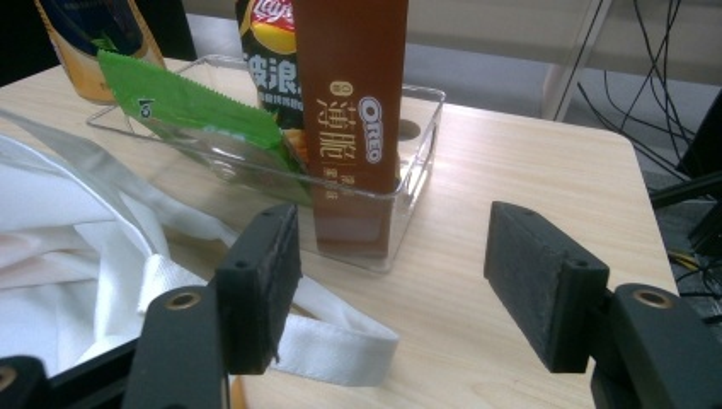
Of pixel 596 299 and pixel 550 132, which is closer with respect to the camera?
pixel 596 299

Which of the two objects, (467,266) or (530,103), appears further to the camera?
(530,103)

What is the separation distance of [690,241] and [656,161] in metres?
0.458

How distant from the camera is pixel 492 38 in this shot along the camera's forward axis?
1.413 meters

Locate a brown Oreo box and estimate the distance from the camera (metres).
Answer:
(355, 109), 0.196 metres

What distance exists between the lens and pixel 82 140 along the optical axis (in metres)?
0.255

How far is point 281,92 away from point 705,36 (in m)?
1.520

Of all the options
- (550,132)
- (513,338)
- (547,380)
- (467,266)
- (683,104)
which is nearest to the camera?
(547,380)

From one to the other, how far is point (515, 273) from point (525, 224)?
1.2 cm

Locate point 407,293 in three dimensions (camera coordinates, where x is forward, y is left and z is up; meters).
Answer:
(0.262, -0.033, -0.063)

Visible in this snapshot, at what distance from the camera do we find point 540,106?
182.4 centimetres

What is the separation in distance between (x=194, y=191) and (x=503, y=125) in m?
0.343

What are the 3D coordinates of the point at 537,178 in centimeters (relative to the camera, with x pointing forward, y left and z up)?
(36.1, -17.3, 2.7)

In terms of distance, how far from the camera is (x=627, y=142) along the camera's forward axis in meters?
0.410

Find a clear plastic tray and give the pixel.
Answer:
(418, 183)

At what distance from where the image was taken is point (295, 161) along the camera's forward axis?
0.229m

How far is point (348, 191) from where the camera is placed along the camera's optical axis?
0.745 feet

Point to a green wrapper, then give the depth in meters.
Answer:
[196, 109], 0.203 meters

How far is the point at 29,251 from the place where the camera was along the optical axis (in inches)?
9.48

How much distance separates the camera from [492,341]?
0.234 metres
